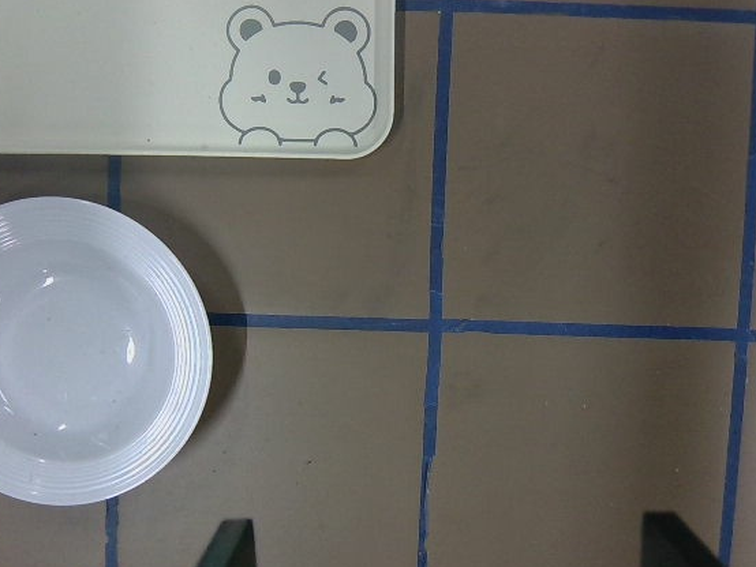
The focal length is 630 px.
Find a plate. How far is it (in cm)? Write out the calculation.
Position in the image: (74, 350)
Endpoints: (85, 201), (85, 503)
Span in pixels = 503 - 201 = 302 px
Physical span: about 22.3 cm
Depth = focal length * physical span / span in pixels = 630 * 22.3 / 302 = 46.5 cm
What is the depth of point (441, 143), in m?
0.475
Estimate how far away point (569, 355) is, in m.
0.489
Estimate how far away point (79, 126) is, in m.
0.468
